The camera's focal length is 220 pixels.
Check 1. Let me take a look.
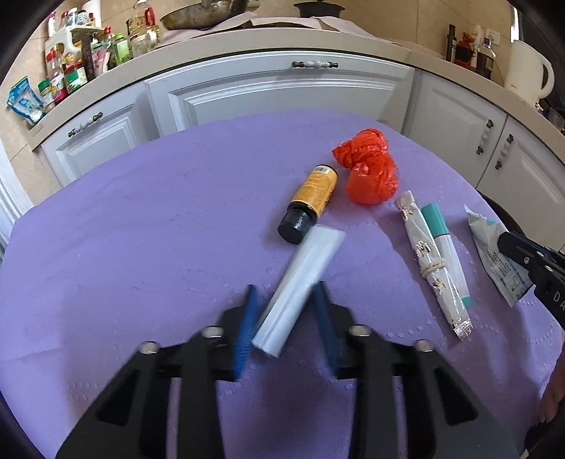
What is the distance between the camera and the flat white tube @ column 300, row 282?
~11.8 centimeters.
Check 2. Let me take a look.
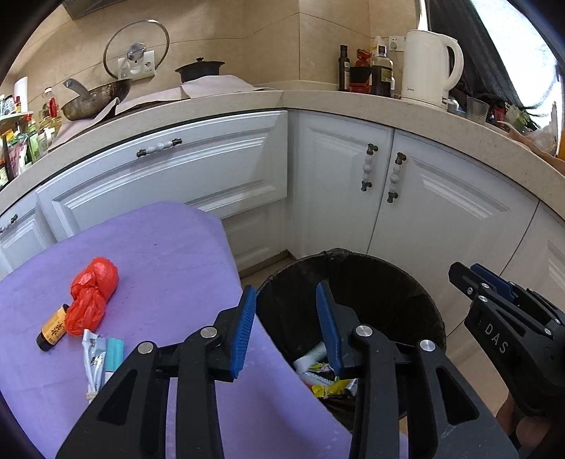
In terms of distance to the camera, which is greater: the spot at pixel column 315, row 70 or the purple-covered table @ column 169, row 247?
The spot at pixel column 315, row 70.
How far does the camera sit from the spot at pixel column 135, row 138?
~40.8 centimeters.
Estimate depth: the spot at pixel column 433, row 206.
~36.8 centimeters.
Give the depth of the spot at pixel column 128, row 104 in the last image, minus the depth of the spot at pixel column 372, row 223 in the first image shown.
24.5 centimeters.
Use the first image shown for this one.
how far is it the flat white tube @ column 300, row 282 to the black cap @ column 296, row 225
~3.8 centimeters.
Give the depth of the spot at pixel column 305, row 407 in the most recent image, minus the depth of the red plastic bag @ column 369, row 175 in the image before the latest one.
-3.9 centimeters.
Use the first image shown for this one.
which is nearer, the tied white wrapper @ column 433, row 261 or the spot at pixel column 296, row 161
The tied white wrapper @ column 433, row 261.
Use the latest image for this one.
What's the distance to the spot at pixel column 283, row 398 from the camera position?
~11.4 centimeters.
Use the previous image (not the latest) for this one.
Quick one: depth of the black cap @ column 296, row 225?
~13.8 centimeters.
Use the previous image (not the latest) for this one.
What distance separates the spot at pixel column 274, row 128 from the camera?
~26.7 centimeters.
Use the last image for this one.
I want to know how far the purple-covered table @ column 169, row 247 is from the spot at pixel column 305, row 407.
~22.6 centimeters.
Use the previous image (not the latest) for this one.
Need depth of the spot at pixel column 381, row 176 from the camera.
~14.4 centimeters.
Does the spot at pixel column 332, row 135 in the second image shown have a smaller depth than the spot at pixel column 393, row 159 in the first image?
No.
